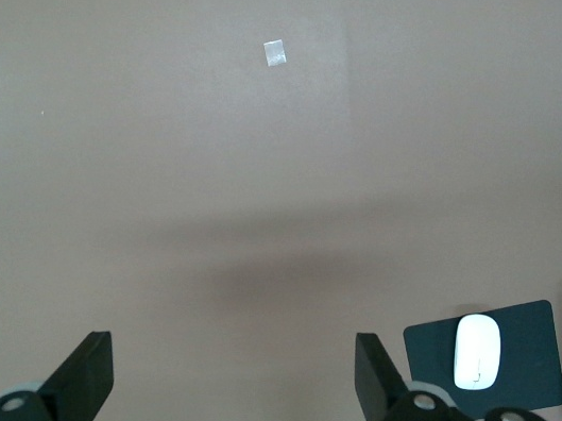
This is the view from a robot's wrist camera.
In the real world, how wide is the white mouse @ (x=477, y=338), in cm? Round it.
6cm
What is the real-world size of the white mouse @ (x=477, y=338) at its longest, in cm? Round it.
11cm
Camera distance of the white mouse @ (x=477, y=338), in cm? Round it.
56cm
